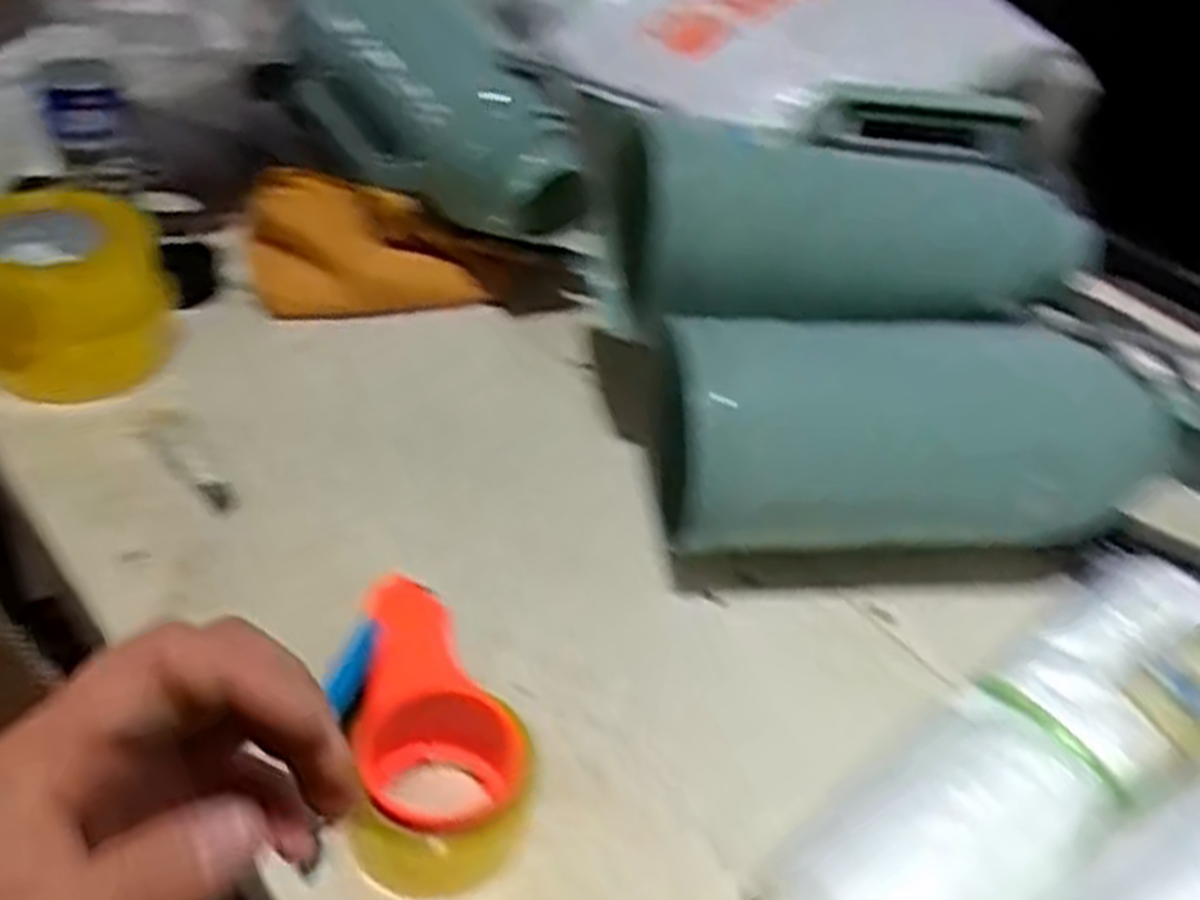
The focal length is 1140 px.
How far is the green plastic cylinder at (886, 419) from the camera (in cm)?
75.8
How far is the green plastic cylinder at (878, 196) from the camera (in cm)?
83.3
